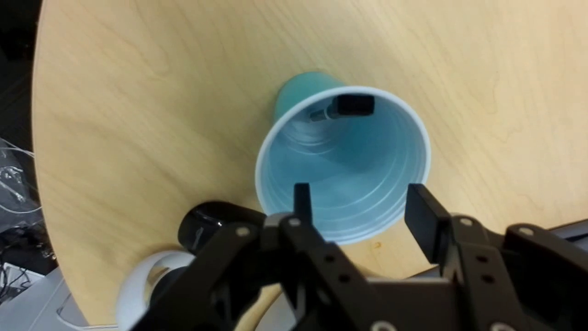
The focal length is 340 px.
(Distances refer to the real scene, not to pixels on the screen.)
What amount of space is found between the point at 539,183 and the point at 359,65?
0.237 metres

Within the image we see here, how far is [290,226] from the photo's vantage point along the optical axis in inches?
4.79

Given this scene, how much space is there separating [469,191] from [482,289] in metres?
0.291

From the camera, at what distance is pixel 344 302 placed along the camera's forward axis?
0.253ft

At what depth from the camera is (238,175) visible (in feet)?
0.974

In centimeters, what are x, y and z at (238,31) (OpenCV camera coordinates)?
(-4.3, -9.8, 24.7)

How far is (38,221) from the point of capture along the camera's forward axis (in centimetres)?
103.3

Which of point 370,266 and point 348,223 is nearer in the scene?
point 348,223

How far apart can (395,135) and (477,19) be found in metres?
0.140

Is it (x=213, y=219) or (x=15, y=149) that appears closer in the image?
(x=213, y=219)

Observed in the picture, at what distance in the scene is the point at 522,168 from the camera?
33.7 cm

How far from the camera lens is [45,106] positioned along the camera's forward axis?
247 mm

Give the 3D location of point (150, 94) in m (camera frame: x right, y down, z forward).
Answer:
(-0.111, -0.054, 0.256)

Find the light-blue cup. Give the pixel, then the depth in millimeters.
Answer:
(340, 174), 248 millimeters

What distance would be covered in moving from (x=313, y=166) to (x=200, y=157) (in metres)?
0.097

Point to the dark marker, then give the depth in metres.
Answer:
[354, 105], 0.165 metres

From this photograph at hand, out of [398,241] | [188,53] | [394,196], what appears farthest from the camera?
[398,241]

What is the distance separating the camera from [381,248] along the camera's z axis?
36.5cm

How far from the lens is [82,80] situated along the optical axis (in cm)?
24.4
